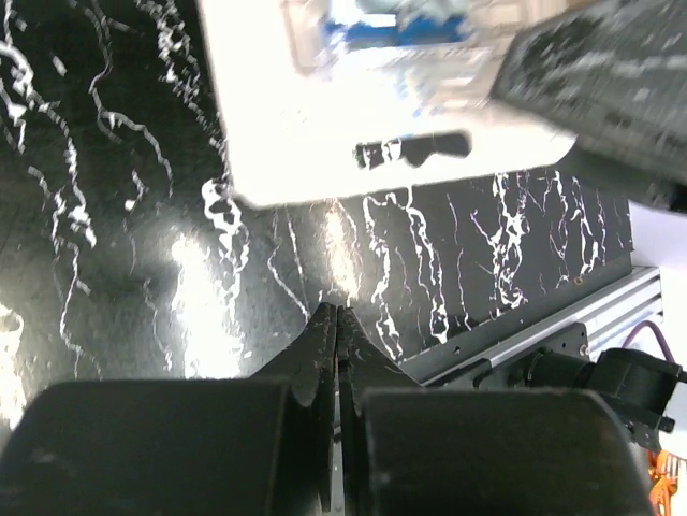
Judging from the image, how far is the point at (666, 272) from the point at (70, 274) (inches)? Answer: 30.3 inches.
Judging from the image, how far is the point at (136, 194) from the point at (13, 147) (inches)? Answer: 2.9 inches.
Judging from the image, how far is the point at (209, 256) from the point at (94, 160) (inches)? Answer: 3.9 inches.
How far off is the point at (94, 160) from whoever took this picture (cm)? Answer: 27.8 centimetres.
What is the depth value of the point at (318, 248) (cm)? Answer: 36.1 centimetres.
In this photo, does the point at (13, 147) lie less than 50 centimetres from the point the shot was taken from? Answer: Yep.
